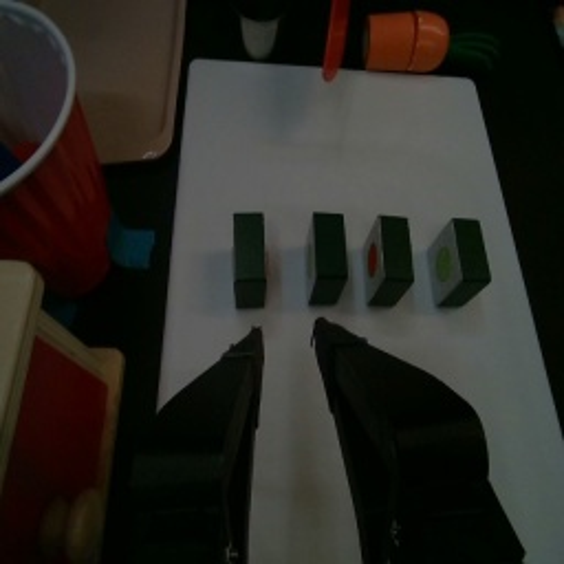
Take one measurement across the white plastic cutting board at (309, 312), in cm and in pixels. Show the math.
Physical size ≈ 26.0 cm
Endpoints: (168, 312), (529, 312)
Size in pixels = 529 - 168 = 361 px
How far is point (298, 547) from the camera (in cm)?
19.3
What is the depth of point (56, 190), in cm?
16.3
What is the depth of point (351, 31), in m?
0.330
